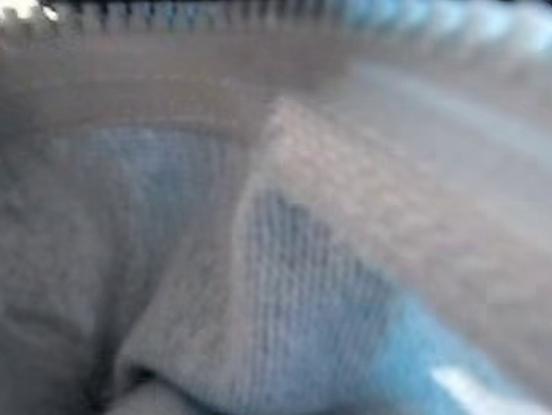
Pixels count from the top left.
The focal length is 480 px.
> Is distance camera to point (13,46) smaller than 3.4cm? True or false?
False.
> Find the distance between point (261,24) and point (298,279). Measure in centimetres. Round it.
About 3cm.
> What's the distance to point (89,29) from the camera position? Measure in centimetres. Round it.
About 6cm.
